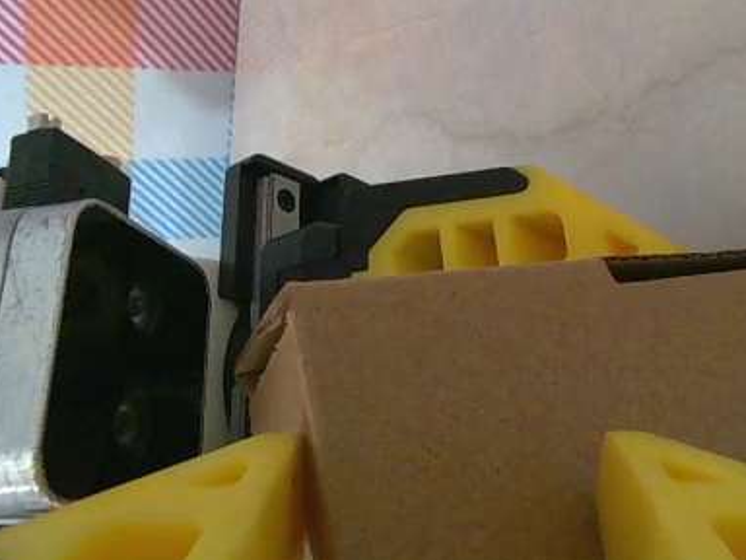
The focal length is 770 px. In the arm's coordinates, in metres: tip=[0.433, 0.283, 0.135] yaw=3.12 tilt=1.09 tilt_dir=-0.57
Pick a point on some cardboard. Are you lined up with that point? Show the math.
Cardboard: at (455, 401)
Spot straight below the gripper: (455, 473)
Offset right in the image ≈ -0.003 m
Offset up in the image ≈ 0.008 m
Image right, in the arm's axes = (cos(yaw), sin(yaw)) = (cos(3.12), sin(3.12)) = (-1.000, 0.022)
Image up, in the arm's axes = (-sin(yaw), cos(yaw)) = (-0.022, -1.000)
Move = offset right * image right + offset up * image up = -0.003 * (-1.000, 0.022) + 0.008 * (-0.022, -1.000) = (0.003, -0.008) m
New position = tip + move = (0.433, 0.283) + (0.003, -0.008) = (0.436, 0.275) m
Distance to move = sqrt(0.003^2 + (-0.008)^2) = 0.009 m
Lined up (within 0.02 m)? 0.009 < 0.02, so yes
